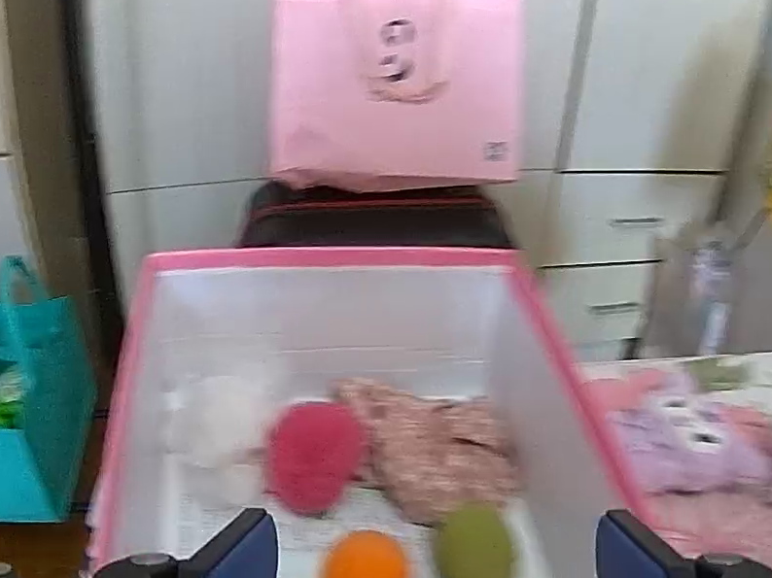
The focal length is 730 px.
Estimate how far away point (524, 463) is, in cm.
39.6
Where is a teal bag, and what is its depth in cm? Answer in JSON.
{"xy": [2, 425], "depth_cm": 78.0}
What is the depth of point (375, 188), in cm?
92.3
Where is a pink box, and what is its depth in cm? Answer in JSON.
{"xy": [323, 260], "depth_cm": 38.9}
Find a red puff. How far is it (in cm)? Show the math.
Location: (315, 453)
Endpoints: (274, 499), (350, 408)
Size in the image = √((350 − 274)² + (499 − 408)²) = 119 px
Physical size ≈ 6.2 cm
Distance = focal length × physical size ÷ size in the image = 730 × 6.2 ÷ 119 = 38.0 cm
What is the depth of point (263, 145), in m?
0.991
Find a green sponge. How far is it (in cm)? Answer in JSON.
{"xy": [473, 558], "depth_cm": 34.0}
